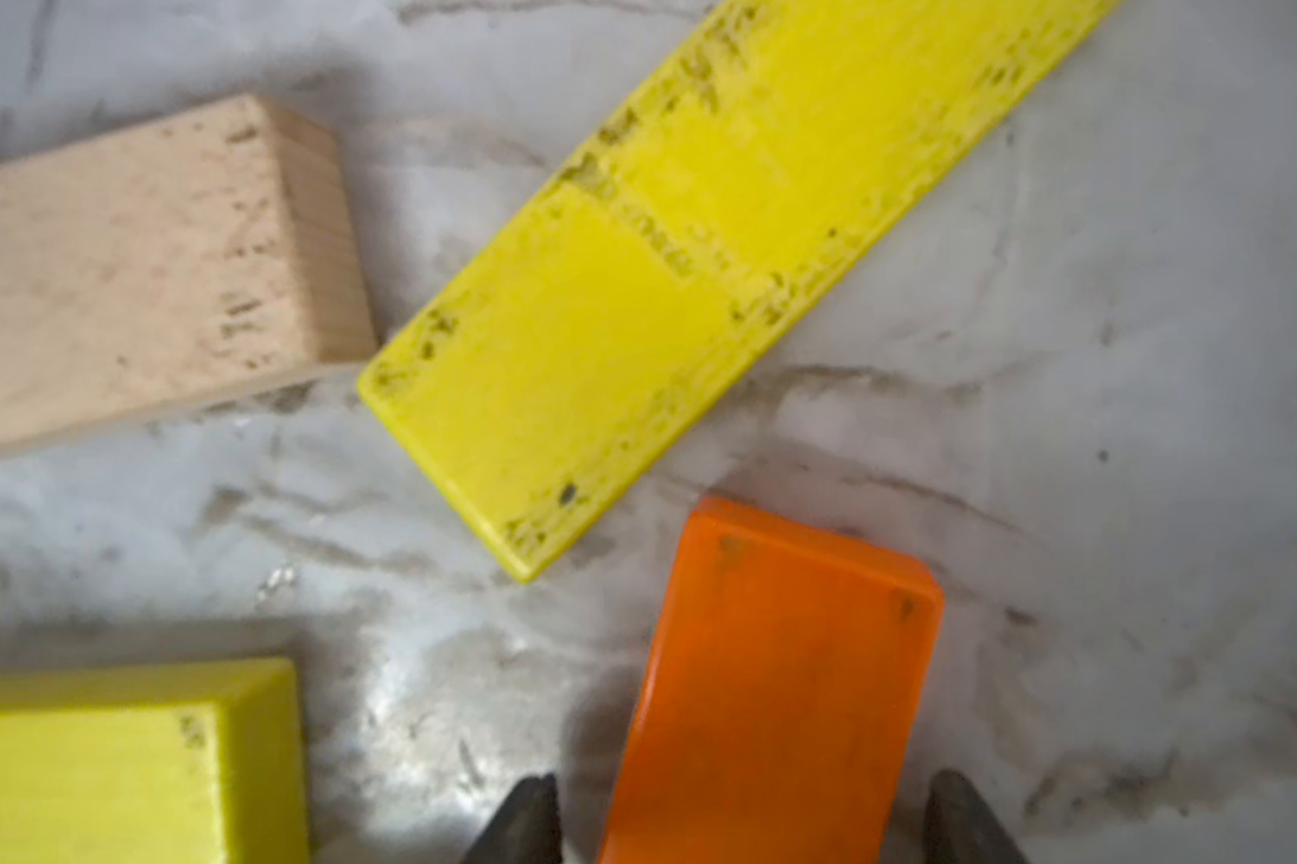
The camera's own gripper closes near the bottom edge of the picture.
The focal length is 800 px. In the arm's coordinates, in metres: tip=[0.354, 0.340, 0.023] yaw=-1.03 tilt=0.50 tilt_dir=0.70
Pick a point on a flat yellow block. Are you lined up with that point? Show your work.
Flat yellow block: pixel (743, 177)
Spot straight below the gripper: (750, 821)
Gap right in the picture ≈ 0.000 m
Gap up in the picture ≈ 0.069 m
Picture right, in the arm's axes = (cos(yaw), sin(yaw)) = (cos(-1.03), sin(-1.03)) = (0.515, -0.857)
Picture up, in the arm's axes = (-sin(yaw), cos(yaw)) = (0.857, 0.515)
Move = gap right × picture right + gap up × picture up = 0.000 × (0.515, -0.857) + 0.069 × (0.857, 0.515) = (0.059, 0.036) m
Target = tip + move = (0.354, 0.340) + (0.059, 0.036) = (0.413, 0.376) m
Length of the move = √(0.059² + 0.036²) = 0.069 m
Lined up (within 0.02 m)? 0.069 ≥ 0.02, so no
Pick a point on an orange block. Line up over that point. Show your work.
Orange block: pixel (781, 647)
Spot straight below the gripper: (750, 821)
Gap right in the picture ≈ 0.004 m
Gap up in the picture ≈ 0.023 m
Picture right, in the arm's axes = (cos(yaw), sin(yaw)) = (cos(-1.03), sin(-1.03)) = (0.515, -0.857)
Picture up, in the arm's axes = (-sin(yaw), cos(yaw)) = (0.857, 0.515)
Move = gap right × picture right + gap up × picture up = 0.004 × (0.515, -0.857) + 0.023 × (0.857, 0.515) = (0.022, 0.008) m
Target = tip + move = (0.354, 0.340) + (0.022, 0.008) = (0.376, 0.348) m
Length of the move = √(0.022² + 0.008²) = 0.023 m
Lined up to begin with (within 0.02 m)? 0.023 ≥ 0.02, so no
